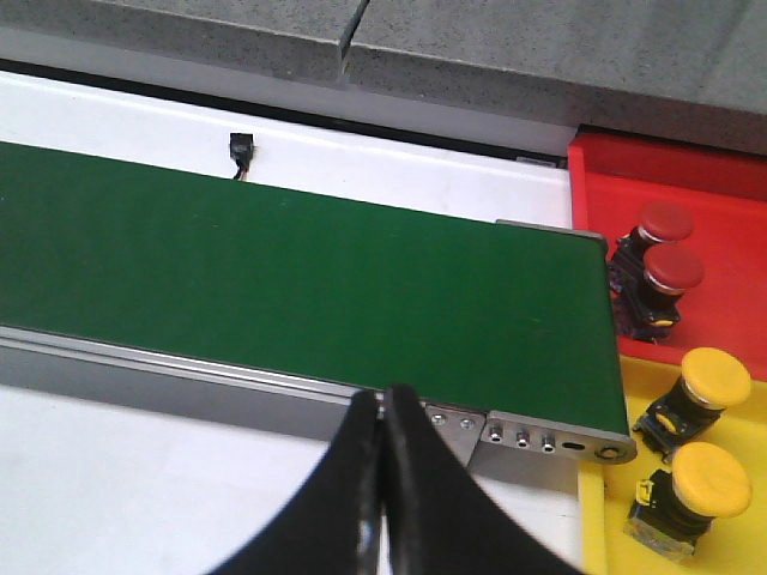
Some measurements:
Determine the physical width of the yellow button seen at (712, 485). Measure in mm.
36 millimeters
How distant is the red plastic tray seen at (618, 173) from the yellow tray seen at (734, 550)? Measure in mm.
336 millimeters
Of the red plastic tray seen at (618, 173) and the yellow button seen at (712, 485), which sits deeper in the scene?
The red plastic tray
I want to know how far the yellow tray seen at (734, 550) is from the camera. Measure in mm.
343 millimeters
